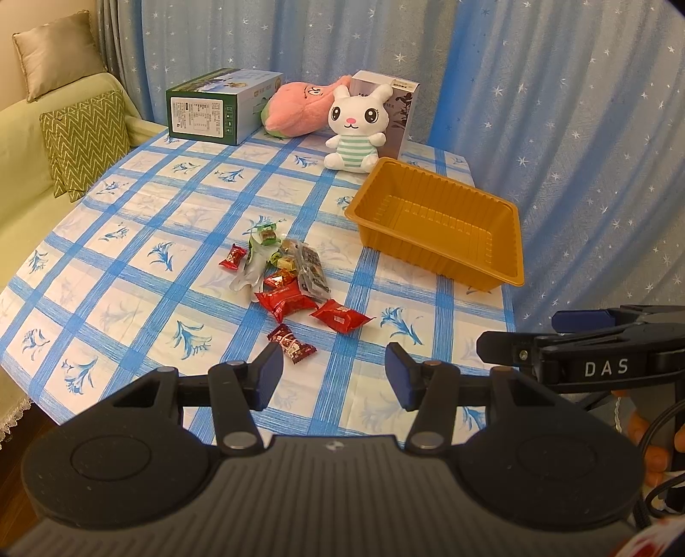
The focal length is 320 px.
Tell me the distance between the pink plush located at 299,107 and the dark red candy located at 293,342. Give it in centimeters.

They're about 54.2 centimetres apart.

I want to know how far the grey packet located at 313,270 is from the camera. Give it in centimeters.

The depth is 41.3 centimetres.

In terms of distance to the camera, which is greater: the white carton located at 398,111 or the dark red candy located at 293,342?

Looks like the white carton.

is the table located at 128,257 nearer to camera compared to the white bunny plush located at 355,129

yes

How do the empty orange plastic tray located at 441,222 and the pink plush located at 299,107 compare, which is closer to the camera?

the empty orange plastic tray

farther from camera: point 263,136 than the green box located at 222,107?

yes

